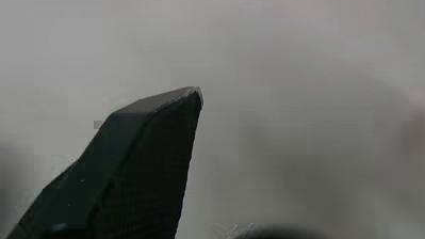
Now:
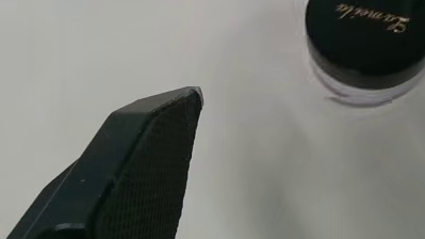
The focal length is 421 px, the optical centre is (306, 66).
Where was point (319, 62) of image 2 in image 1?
out of view
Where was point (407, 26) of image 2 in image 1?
out of view
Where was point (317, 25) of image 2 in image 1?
out of view
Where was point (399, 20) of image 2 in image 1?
out of view
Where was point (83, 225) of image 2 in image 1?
on the gripper
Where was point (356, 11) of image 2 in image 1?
out of view
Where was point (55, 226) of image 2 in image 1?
on the gripper
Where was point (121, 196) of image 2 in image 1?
on the gripper
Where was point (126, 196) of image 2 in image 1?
on the gripper
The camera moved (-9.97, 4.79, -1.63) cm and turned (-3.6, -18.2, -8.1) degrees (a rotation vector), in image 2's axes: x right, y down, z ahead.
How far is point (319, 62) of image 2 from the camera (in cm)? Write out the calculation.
Match in image 1: out of view, so can't triangulate
Depth ≈ 16.3 cm
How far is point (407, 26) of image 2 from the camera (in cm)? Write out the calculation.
Match in image 1: out of view, so can't triangulate
Depth ≈ 15.8 cm
